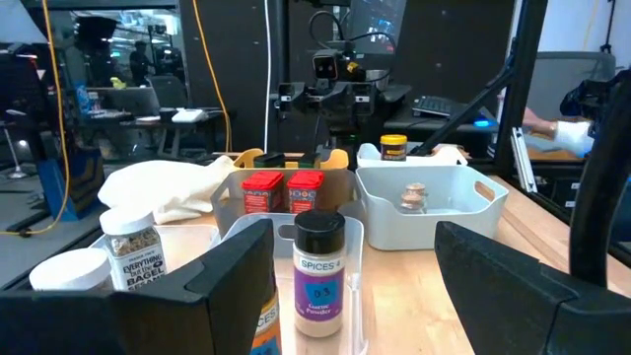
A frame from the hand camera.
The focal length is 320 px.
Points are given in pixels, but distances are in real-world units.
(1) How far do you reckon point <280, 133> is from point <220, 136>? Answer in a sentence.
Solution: It's about 157.6 cm.
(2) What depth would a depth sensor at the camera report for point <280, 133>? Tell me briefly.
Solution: Looks like 122.2 cm.
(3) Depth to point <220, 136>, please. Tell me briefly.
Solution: Estimated at 263.9 cm.
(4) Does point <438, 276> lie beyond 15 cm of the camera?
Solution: yes
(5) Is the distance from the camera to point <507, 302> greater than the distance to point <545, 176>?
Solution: no
